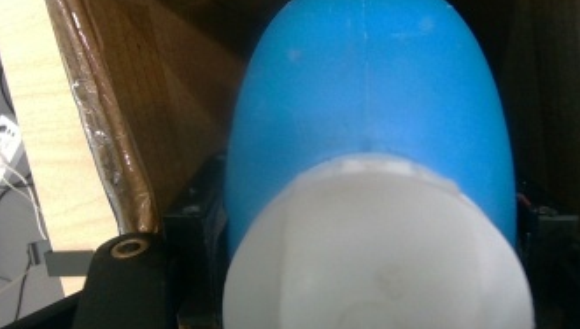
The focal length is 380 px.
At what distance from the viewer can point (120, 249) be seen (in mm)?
73

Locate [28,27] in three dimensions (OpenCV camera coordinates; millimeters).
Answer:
(-190, -100, 284)

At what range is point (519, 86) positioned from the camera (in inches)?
3.38

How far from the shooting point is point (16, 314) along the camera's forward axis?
121.4 centimetres

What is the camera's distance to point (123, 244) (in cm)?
7.3

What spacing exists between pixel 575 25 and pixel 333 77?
46 mm

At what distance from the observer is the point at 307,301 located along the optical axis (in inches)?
2.13

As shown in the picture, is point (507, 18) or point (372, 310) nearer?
point (372, 310)

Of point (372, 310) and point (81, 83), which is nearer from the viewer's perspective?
point (372, 310)

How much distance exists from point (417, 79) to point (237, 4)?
0.096 metres

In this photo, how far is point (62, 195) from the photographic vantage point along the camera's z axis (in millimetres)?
305

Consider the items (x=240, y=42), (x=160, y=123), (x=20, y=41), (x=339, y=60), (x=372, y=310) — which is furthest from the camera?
(x=20, y=41)

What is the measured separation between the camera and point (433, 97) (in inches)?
2.77

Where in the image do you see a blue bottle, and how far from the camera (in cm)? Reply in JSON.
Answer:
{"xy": [372, 88], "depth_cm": 7.0}

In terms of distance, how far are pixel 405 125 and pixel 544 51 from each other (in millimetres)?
42

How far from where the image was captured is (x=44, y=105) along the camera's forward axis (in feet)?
0.963

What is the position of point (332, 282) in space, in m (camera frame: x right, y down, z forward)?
(0.006, 0.017, 0.054)

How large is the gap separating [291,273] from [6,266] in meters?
1.436

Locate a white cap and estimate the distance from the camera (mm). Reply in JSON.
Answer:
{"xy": [375, 275], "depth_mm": 54}
